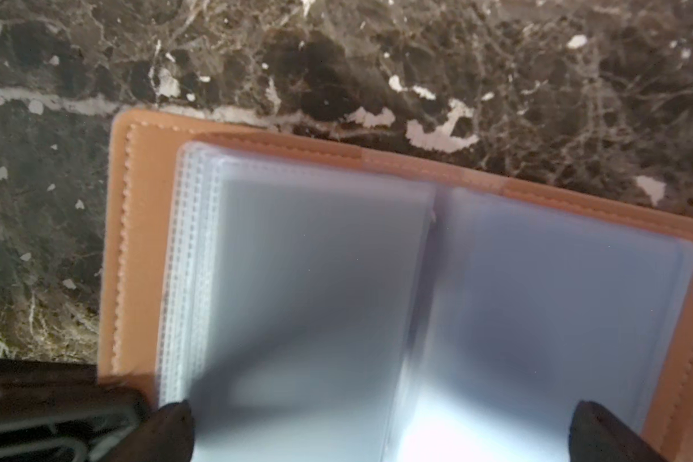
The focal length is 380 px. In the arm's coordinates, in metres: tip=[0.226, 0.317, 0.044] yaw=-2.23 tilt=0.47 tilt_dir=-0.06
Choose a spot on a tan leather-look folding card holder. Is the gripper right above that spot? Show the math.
Tan leather-look folding card holder: at (380, 312)
Where the gripper would land: (393, 389)
Gap right in the picture ~ -0.003 m
Gap up in the picture ~ 0.023 m
Picture right, in the arm's axes = (cos(yaw), sin(yaw)) = (cos(-2.23), sin(-2.23)) = (-0.612, -0.790)
Picture up, in the arm's axes = (-sin(yaw), cos(yaw)) = (0.790, -0.612)
Move = gap right * picture right + gap up * picture up = -0.003 * (-0.612, -0.790) + 0.023 * (0.790, -0.612) = (0.020, -0.012) m
New position = tip + move = (0.226, 0.317) + (0.020, -0.012) = (0.246, 0.305) m
Distance to move = sqrt(0.020**2 + (-0.012)**2) = 0.023 m
Lined up (within 0.02 m)? 0.023 >= 0.02, so no
